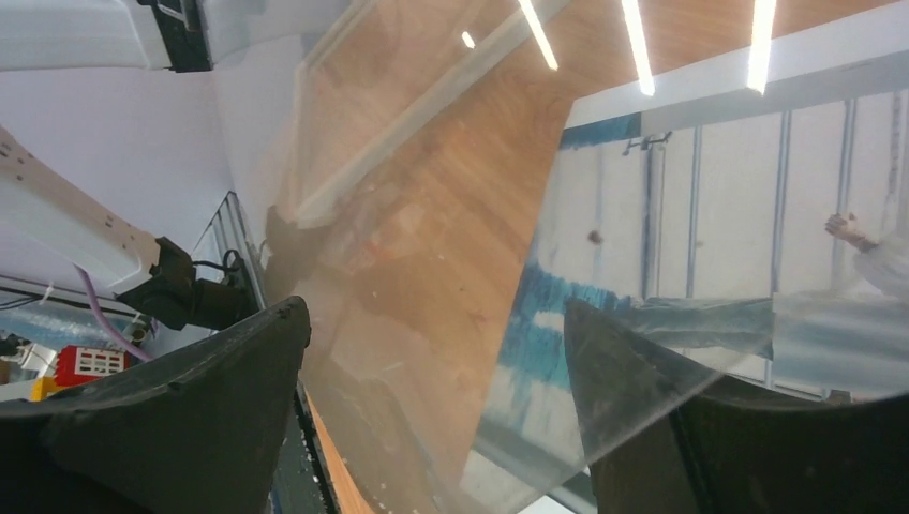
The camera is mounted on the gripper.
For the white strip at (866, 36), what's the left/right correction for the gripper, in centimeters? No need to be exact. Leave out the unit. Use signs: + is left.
-20
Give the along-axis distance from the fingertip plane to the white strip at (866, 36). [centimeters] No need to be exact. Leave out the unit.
13
